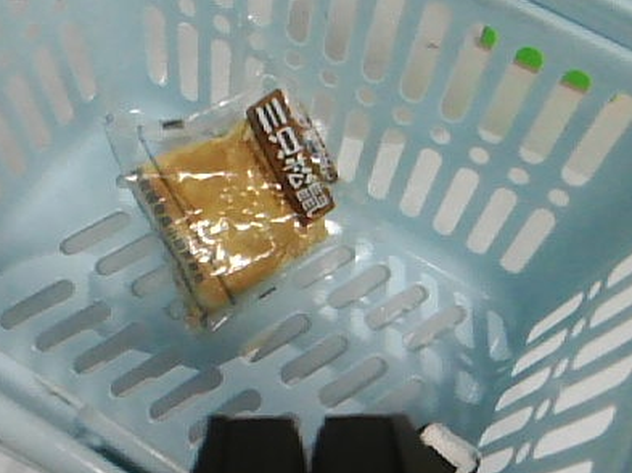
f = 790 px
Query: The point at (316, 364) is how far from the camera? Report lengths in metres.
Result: 0.391 m
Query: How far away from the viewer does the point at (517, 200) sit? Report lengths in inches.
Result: 14.1 in
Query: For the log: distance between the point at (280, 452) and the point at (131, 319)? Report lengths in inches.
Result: 12.0 in
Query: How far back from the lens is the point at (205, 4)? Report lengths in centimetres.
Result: 36.8 cm
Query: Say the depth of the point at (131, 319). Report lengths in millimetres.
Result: 392 mm
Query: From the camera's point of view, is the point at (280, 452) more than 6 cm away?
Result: yes
